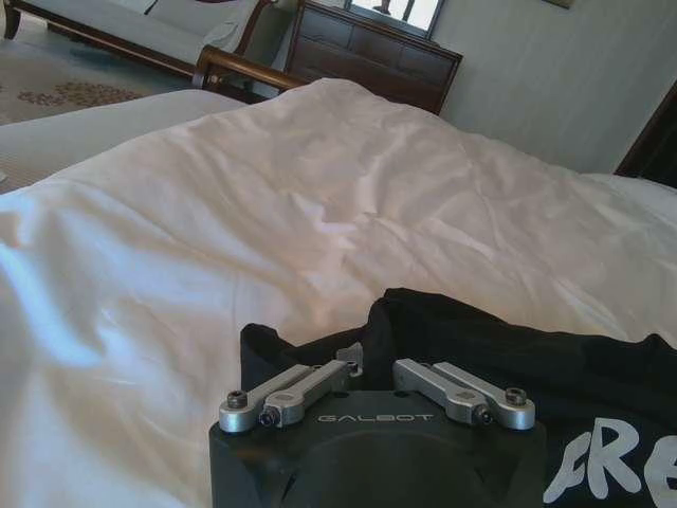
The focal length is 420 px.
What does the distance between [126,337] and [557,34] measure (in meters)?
3.616

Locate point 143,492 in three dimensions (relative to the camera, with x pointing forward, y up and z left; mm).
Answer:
(174, -98, 83)

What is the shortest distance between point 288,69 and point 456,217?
8.791 feet

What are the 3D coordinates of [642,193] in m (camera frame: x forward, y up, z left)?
(1.314, 0.209, -0.959)

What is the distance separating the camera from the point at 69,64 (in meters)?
2.801

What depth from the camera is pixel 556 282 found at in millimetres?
516

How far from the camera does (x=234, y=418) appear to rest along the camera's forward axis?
0.132 m

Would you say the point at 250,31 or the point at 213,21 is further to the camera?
the point at 213,21

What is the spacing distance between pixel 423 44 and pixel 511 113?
99.2 centimetres

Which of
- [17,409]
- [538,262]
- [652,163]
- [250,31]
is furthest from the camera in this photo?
[652,163]

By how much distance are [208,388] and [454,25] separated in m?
3.452

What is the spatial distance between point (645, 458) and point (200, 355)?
0.285 metres

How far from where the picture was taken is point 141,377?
0.228 meters

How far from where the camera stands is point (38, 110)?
2.015 metres

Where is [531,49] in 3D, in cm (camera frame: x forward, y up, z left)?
(304.0, 153.8, -140.2)

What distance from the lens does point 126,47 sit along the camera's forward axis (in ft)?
8.961

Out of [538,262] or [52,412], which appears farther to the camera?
[538,262]

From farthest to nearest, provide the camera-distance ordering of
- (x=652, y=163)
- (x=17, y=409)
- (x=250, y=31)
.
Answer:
(x=652, y=163), (x=250, y=31), (x=17, y=409)

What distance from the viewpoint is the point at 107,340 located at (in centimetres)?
24.4

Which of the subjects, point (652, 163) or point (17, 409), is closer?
point (17, 409)

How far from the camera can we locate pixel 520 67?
10.175ft

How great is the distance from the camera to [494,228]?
2.011 ft

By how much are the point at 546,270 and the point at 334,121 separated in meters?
0.541
